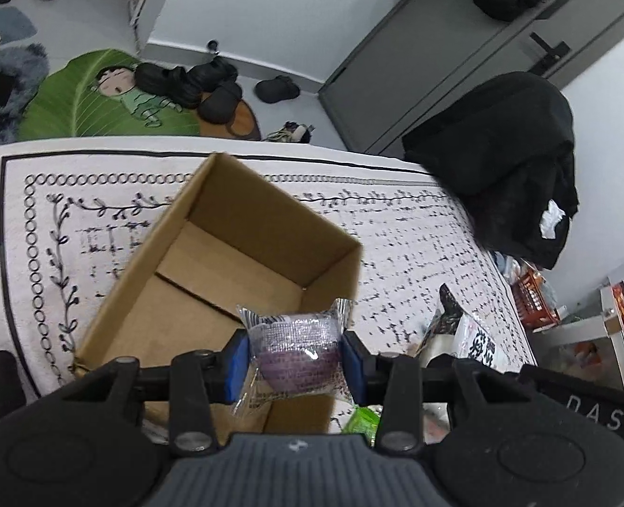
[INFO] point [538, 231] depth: 70.9 cm
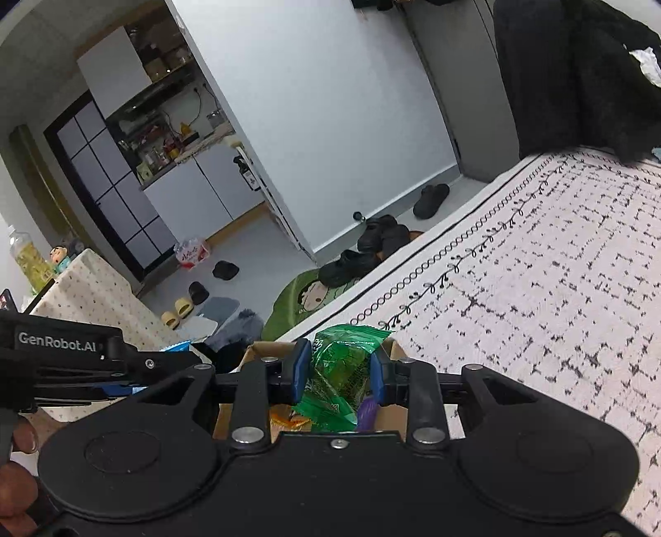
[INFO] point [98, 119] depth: 184.9 cm
